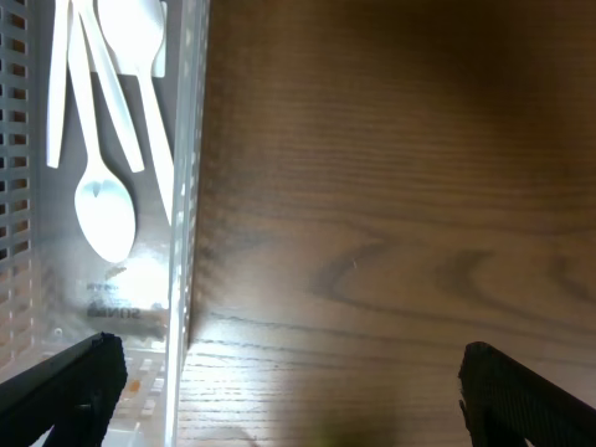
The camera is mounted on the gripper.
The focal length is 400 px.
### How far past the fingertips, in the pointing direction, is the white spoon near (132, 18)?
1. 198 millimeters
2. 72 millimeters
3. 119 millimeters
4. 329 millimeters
1. 198 millimeters

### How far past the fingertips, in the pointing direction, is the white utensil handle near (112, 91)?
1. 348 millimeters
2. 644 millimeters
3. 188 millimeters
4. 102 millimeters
3. 188 millimeters

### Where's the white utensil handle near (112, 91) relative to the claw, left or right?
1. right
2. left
2. left

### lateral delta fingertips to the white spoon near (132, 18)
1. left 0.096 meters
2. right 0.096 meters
1. left 0.096 meters

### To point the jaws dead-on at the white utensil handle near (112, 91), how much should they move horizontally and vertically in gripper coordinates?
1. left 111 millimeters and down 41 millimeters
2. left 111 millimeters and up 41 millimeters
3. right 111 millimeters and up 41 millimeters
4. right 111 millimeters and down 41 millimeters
2. left 111 millimeters and up 41 millimeters

